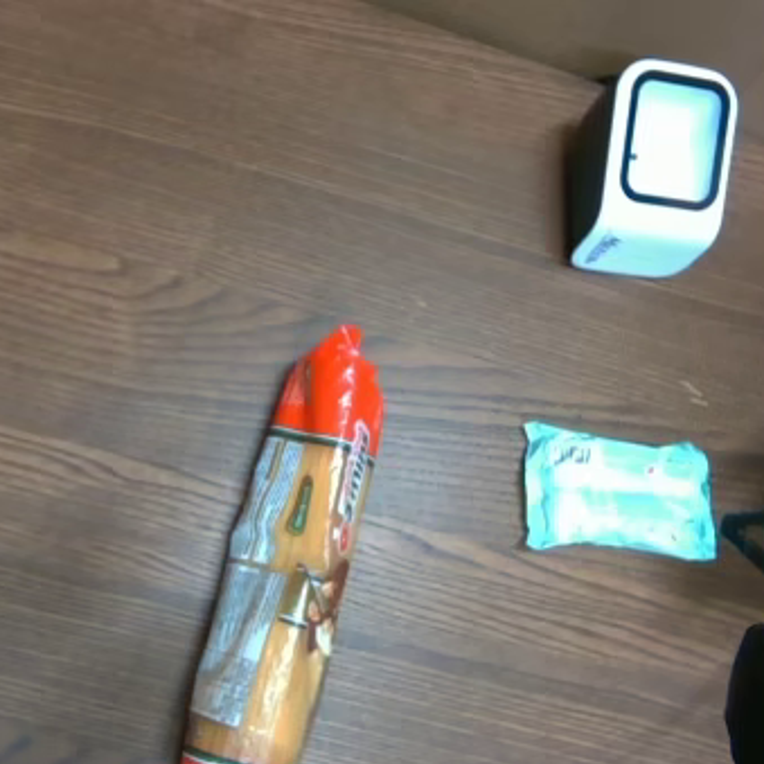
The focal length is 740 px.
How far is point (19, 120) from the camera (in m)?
0.474
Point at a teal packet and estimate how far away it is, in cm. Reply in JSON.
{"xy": [616, 494], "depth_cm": 47.7}
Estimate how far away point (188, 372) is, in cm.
45.9
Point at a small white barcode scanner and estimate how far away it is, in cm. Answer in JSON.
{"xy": [652, 147], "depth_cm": 47.5}
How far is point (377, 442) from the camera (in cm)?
43.7
